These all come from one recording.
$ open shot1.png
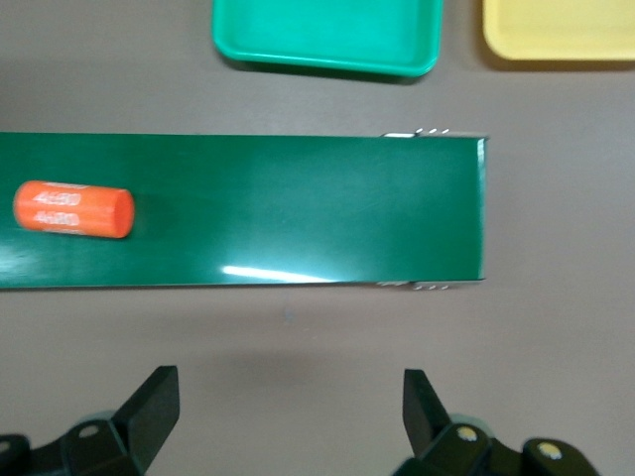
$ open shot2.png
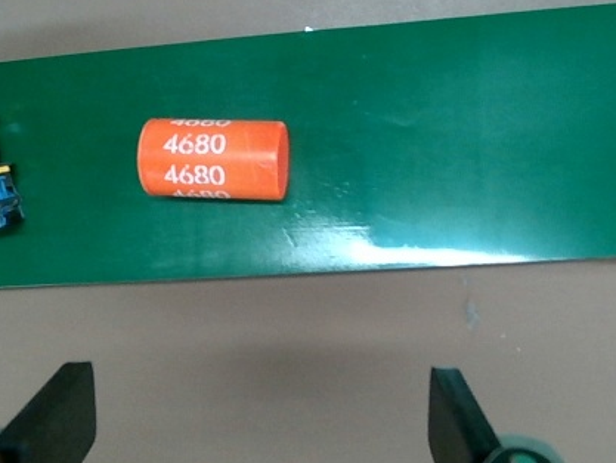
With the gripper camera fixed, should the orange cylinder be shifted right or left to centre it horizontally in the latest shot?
Right

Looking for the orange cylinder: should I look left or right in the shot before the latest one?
Left

